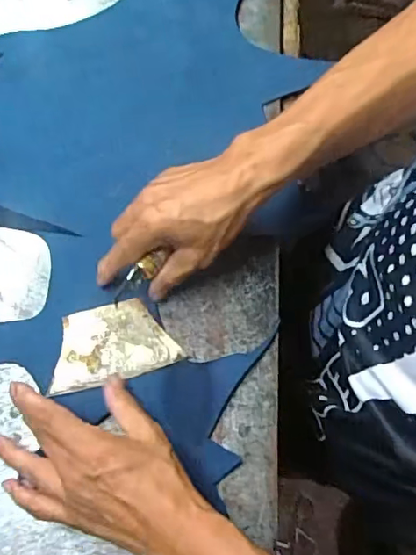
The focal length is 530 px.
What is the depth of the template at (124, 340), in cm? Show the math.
Endpoints: (48, 389), (185, 353)
True size ≈ 12.0 cm
Size in the image = √((185 − 48)² + (389 − 353)²) = 142 px
Distance from the camera = focal length × true size ÷ size in the image = 530 × 12.0 ÷ 142 = 44.8 cm
